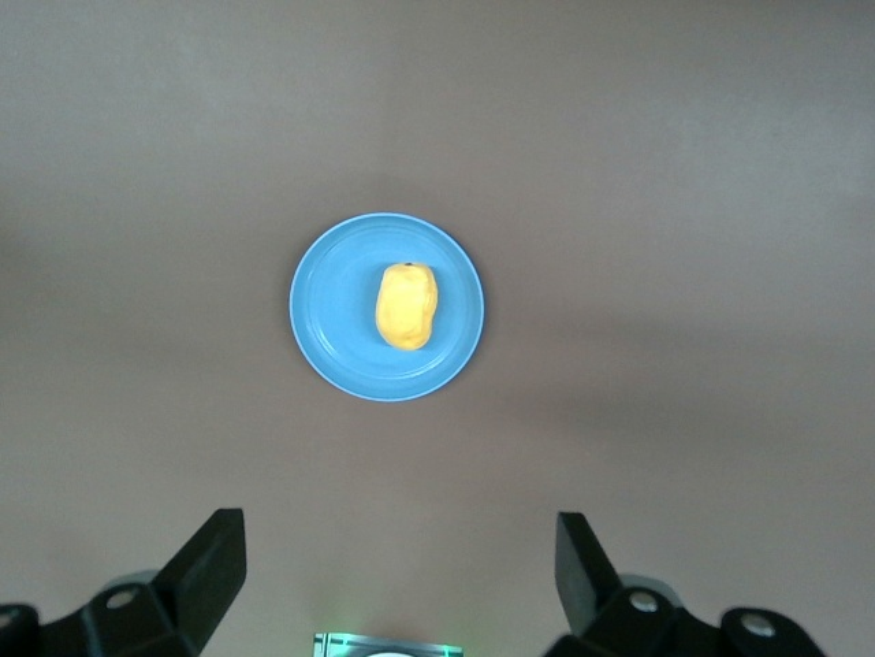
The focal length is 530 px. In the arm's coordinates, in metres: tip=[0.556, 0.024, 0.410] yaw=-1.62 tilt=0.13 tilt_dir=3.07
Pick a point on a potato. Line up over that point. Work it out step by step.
Potato: at (408, 288)
Going straight down, the gripper lands at: (427, 299)
Offset right in the picture ≈ -0.019 m
Offset up in the picture ≈ 0.011 m
Picture right, in the arm's axes = (cos(yaw), sin(yaw)) = (cos(-1.62), sin(-1.62)) = (-0.049, -0.999)
Picture up, in the arm's axes = (-sin(yaw), cos(yaw)) = (0.999, -0.049)
Move = offset right × picture right + offset up × picture up = -0.019 × (-0.049, -0.999) + 0.011 × (0.999, -0.049) = (0.012, 0.018) m
Goal = tip + move = (0.556, 0.024) + (0.012, 0.018) = (0.568, 0.042) m
Distance to move = √(0.012² + 0.018²) = 0.022 m
Already lined up (within 0.02 m)? 0.022 ≥ 0.02, so no
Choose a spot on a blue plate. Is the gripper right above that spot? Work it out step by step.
Blue plate: at (338, 277)
Going straight down, the gripper lands at: (427, 299)
Offset right in the picture ≈ -0.094 m
Offset up in the picture ≈ 0.017 m
Picture right, in the arm's axes = (cos(yaw), sin(yaw)) = (cos(-1.62), sin(-1.62)) = (-0.049, -0.999)
Picture up, in the arm's axes = (-sin(yaw), cos(yaw)) = (0.999, -0.049)
Move = offset right × picture right + offset up × picture up = -0.094 × (-0.049, -0.999) + 0.017 × (0.999, -0.049) = (0.022, 0.093) m
Goal = tip + move = (0.556, 0.024) + (0.022, 0.093) = (0.578, 0.117) m
Distance to move = √(0.022² + 0.093²) = 0.096 m
Lined up (within 0.02 m)? 0.096 ≥ 0.02, so no
